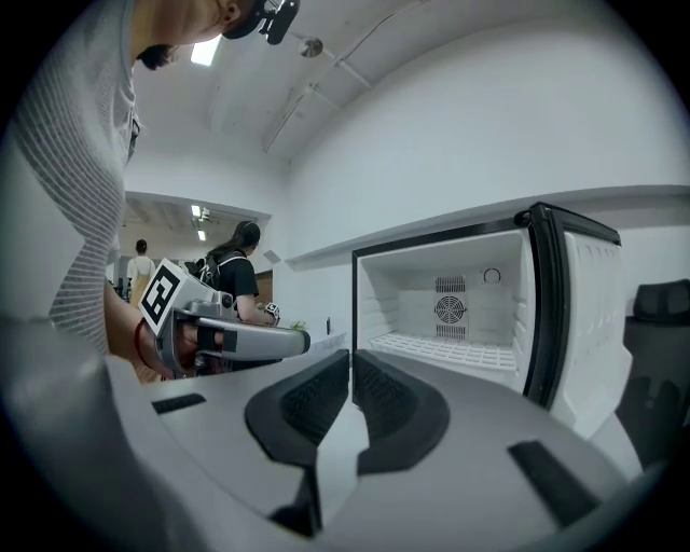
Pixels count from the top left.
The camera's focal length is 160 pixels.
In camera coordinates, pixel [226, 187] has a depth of 186.8cm.
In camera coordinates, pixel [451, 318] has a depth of 45.3cm.
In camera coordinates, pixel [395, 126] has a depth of 103.4cm.
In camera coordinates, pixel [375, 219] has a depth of 115.9cm.
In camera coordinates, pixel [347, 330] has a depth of 140.4cm.
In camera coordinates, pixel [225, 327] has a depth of 11.3cm.
